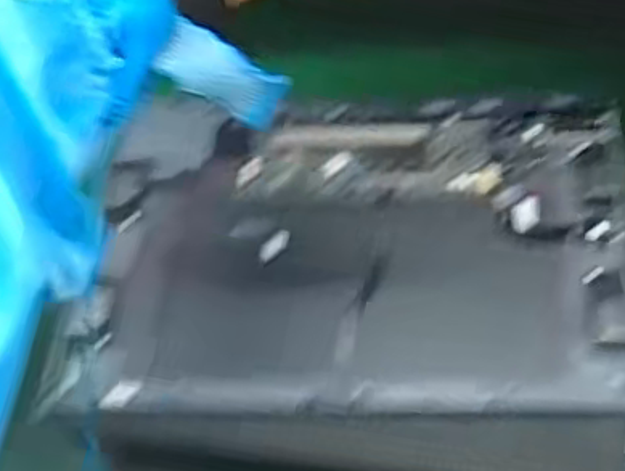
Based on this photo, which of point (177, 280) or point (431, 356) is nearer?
point (431, 356)

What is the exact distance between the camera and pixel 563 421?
0.386 m

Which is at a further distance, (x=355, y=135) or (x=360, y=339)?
(x=355, y=135)

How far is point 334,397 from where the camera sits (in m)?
0.392

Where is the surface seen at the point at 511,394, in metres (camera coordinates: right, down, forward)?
(0.083, 0.065, 0.381)

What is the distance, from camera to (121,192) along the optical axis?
1.530ft

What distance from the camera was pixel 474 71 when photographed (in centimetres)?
46.1

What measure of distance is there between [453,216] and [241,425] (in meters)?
0.134

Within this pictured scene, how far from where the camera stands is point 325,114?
46.9cm

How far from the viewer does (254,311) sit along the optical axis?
42.4cm

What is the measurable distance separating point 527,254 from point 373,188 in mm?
82

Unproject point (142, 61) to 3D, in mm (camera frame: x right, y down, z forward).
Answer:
(-51, -53, 277)

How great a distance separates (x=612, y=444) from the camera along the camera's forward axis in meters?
0.382

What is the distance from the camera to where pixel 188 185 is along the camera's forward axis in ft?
1.524

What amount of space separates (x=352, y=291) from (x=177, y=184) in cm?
11.1

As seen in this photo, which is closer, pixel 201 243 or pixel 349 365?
pixel 349 365

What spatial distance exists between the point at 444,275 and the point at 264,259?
0.085 metres

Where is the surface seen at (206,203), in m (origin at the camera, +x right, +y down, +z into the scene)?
(-0.052, -0.016, 0.456)

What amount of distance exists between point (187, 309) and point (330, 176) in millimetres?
93

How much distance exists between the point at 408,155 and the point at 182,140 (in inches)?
4.68

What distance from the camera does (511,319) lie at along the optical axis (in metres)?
0.396
